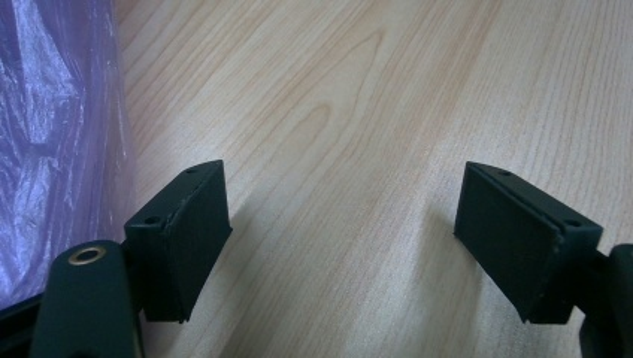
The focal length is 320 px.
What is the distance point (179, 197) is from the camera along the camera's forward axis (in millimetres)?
70

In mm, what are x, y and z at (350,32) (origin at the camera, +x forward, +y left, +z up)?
(144, -16, 65)

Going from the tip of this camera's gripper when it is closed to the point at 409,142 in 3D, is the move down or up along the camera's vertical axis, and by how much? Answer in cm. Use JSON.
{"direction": "up", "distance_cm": 2.0}

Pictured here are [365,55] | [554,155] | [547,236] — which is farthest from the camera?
[365,55]

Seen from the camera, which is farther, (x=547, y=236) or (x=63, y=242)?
(x=63, y=242)

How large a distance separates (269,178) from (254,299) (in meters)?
0.039

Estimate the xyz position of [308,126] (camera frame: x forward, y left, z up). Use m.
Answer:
(0.120, 0.003, 0.019)

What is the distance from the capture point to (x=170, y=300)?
0.066 metres

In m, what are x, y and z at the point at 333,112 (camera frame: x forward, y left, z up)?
(0.123, -0.007, 0.025)

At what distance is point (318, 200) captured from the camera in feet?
0.350

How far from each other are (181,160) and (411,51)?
0.340 feet

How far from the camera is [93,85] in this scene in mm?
121

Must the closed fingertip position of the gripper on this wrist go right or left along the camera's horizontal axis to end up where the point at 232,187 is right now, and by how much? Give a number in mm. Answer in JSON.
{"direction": "left", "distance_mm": 39}

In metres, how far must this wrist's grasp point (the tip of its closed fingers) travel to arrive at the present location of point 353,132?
0.025

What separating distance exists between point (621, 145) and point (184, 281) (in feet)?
0.497

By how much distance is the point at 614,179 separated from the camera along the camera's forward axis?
0.363ft

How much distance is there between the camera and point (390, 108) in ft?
0.408

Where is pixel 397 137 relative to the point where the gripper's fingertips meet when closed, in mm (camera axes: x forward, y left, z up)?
(6, -20, 21)

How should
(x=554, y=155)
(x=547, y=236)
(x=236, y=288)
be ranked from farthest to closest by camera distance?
1. (x=554, y=155)
2. (x=236, y=288)
3. (x=547, y=236)

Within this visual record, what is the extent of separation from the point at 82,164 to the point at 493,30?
175mm

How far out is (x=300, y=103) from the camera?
125 mm

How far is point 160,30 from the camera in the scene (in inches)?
5.69

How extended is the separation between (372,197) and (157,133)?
0.267 ft

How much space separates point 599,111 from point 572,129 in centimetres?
1.6

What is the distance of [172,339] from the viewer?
87 mm

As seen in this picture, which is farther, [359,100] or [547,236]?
[359,100]
